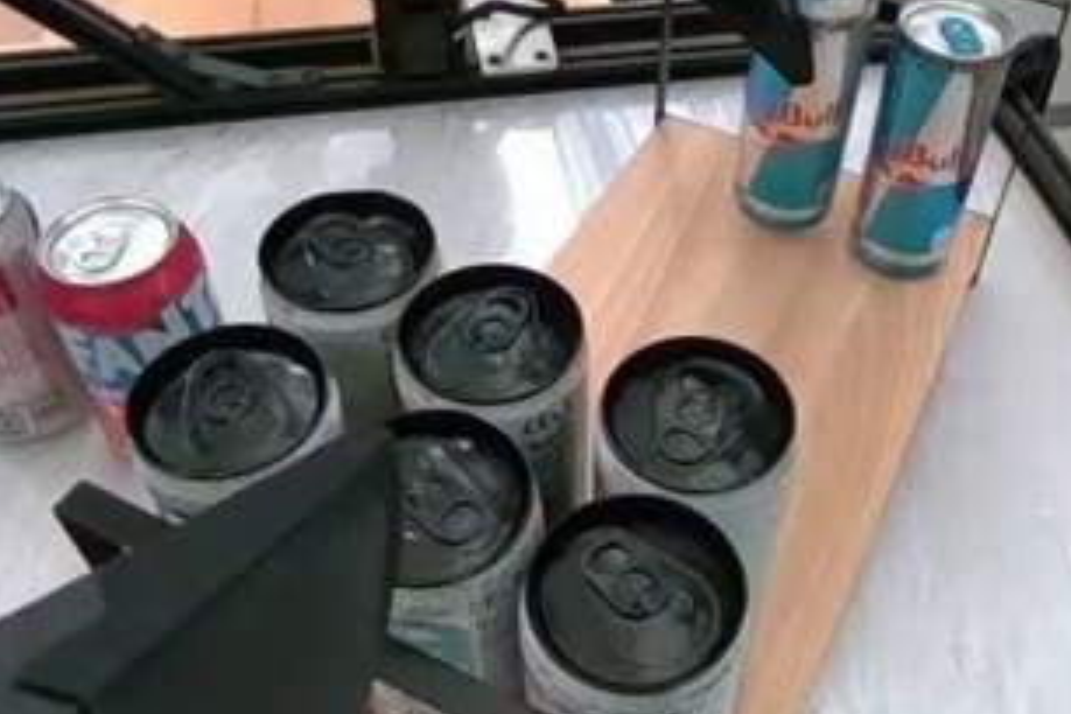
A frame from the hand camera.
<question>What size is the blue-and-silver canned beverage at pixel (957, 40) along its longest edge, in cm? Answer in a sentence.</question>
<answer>Based on the photo, the length of the blue-and-silver canned beverage at pixel (957, 40) is estimated at 13.6 cm.</answer>
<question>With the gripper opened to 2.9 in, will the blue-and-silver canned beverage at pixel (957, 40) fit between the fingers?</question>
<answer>Yep</answer>
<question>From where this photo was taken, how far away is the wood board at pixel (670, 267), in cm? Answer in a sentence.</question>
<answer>In camera coordinates, the wood board at pixel (670, 267) has a depth of 57.8 cm.</answer>
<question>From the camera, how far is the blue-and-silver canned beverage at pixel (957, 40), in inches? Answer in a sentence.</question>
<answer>The blue-and-silver canned beverage at pixel (957, 40) has a depth from the camera of 19.8 in.</answer>
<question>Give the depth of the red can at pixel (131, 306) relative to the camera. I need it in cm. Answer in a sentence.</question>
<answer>Relative to the camera, the red can at pixel (131, 306) sits at a depth of 44.6 cm.</answer>
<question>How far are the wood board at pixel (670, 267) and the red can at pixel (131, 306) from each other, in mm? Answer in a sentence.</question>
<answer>The distance of the wood board at pixel (670, 267) from the red can at pixel (131, 306) is about 251 mm.</answer>
